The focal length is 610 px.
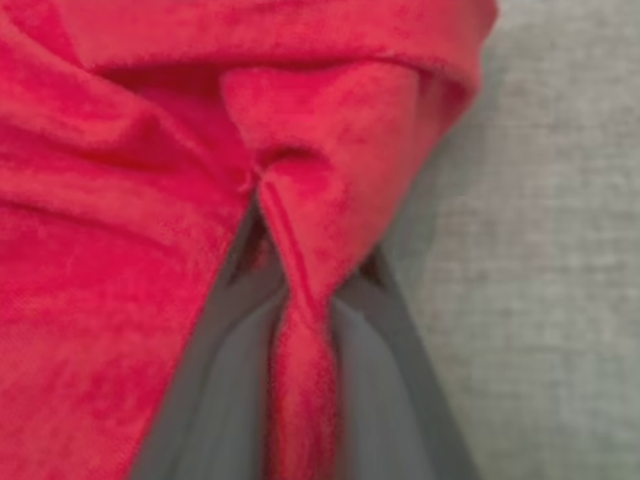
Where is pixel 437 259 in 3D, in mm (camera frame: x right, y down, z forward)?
(20, 3, 103)

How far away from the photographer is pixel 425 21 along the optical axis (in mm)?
83

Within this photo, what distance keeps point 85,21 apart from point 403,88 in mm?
56

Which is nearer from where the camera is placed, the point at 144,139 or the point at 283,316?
the point at 283,316

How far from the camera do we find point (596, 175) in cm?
10.0

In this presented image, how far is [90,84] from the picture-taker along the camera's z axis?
0.100m

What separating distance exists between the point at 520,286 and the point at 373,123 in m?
0.036

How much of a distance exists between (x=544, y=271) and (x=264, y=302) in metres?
0.046

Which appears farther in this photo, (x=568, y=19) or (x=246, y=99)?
(x=568, y=19)

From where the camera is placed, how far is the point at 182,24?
9.1cm

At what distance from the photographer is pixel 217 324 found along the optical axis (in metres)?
0.075

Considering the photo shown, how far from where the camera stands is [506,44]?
12.1 cm

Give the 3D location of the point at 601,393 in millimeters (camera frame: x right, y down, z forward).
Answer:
(38, 21, 86)

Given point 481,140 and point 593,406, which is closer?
point 593,406

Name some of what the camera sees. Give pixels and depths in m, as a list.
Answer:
- garment (19,159): 0.103 m

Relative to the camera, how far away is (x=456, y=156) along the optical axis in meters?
0.111

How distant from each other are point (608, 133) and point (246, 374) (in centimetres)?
7.5

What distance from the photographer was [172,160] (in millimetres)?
104
